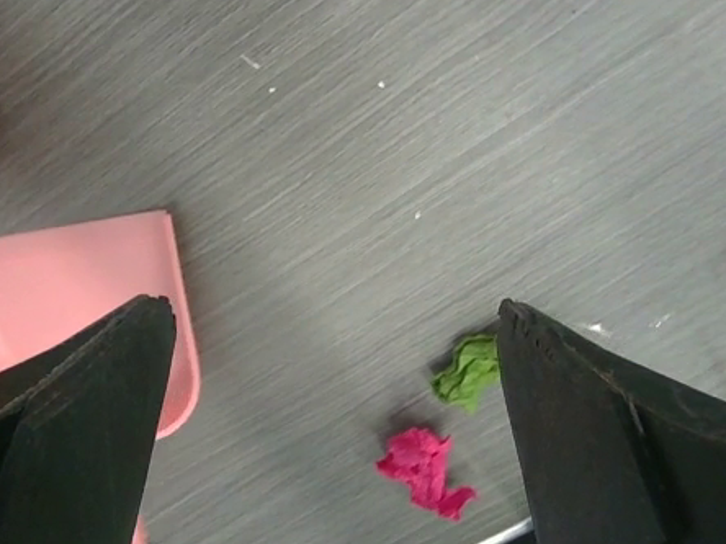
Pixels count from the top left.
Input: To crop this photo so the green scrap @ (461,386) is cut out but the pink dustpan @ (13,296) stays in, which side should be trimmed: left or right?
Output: right
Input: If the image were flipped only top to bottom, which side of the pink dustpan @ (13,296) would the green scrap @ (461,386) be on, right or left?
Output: right
